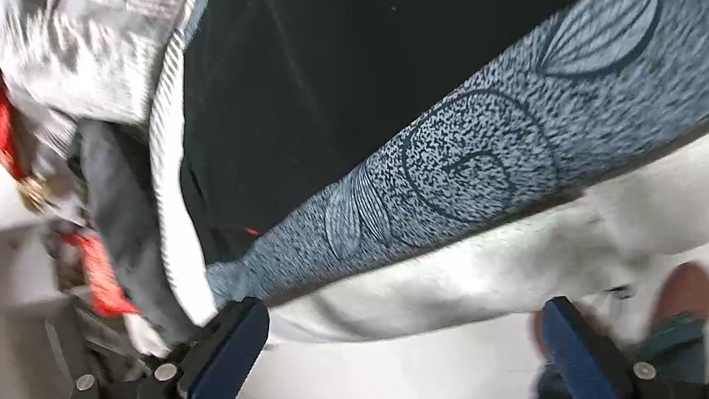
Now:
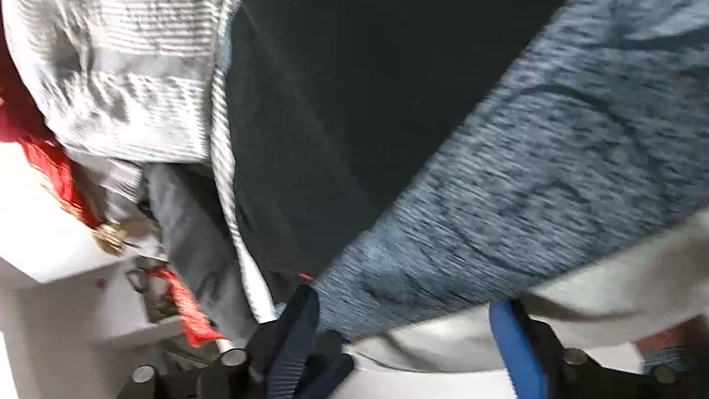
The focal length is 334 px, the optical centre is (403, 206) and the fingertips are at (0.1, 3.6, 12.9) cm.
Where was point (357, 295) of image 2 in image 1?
[310, 240]
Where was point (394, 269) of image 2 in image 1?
[352, 213]
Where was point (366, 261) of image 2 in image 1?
[329, 206]
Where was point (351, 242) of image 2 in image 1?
[316, 193]
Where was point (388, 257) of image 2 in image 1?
[349, 202]
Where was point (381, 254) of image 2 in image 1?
[344, 199]
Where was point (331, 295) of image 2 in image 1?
[282, 243]
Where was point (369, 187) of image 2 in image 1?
[339, 147]
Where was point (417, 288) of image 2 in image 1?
[367, 232]
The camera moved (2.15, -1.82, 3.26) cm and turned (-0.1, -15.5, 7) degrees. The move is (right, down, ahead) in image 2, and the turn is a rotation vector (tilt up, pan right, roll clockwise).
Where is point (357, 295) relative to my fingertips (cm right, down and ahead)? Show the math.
Same point in image 1: (310, 240)
Lens distortion: small
With the camera's turn undone = (310, 240) rotated by (0.1, 15.5, -7) degrees = (407, 244)
Disparity in y = 244 - 295 = -51 px
Pixels from centre = 244 - 206 = 38 px
Depth = (focal length * move down - pixels from centre * move ahead) / disparity = (334 * (-1.82) - 38 * 3.26) / (-51) = (-607.88 - 123.88) / (-51) = -731.76 / (-51) = 14.3 cm
Right of the camera: about -2.0 cm
Down from the camera: about 4.0 cm
Offset = (right, down, depth) - fingertips = (-2.0, 4.0, 14.3) - (0.1, 3.6, 12.9) = (-2.1, 0.4, 1.4) cm
If I closed now, would that point be between the fingertips? maybe
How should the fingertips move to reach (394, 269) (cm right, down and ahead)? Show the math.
Same point in image 1: (352, 213)
Lens distortion: small
With the camera's turn undone = (352, 213) rotated by (0.1, 15.5, -7) degrees = (444, 213)
Disparity in y = 213 - 269 = -56 px
Pixels from centre = 213 - 206 = 7 px
Depth = (focal length * move down - pixels from centre * move ahead) / disparity = (334 * (-1.82) - 7 * 3.26) / (-56) = (-607.88 - 22.82) / (-56) = -630.7 / (-56) = 11.3 cm
Right of the camera = (x - centre x) * depth / focal length = (394 - 403) * 11.3 / 334 = -0.3 cm
Down from the camera = (y - centre y) * depth / focal length = (269 - 206) * 11.3 / 334 = 2.1 cm
Offset = (right, down, depth) - fingertips = (-0.3, 2.1, 11.3) - (0.1, 3.6, 12.9) = (-0.4, -1.5, -1.6) cm
If I closed now, would that point be between the fingertips? no
